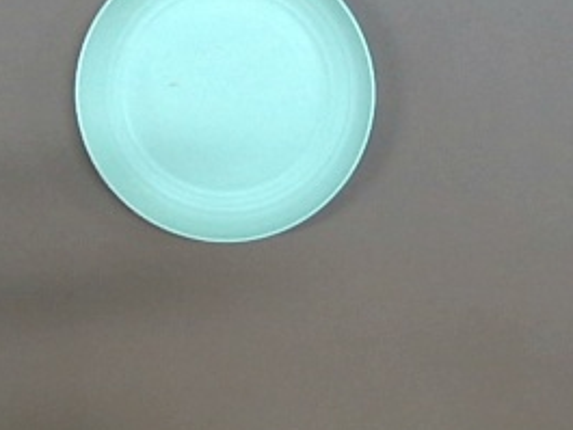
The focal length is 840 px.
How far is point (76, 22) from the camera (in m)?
0.64
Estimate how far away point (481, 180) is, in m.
0.67
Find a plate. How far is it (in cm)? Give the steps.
Position in the image: (223, 72)
Opposite edges: (76, 92), (372, 92)
Apparent size = 372 - 76 = 296 px
True size ≈ 22.4 cm
Distance = focal length · true size / apparent size = 840 · 22.4 / 296 = 63.6 cm
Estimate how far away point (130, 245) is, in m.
0.68
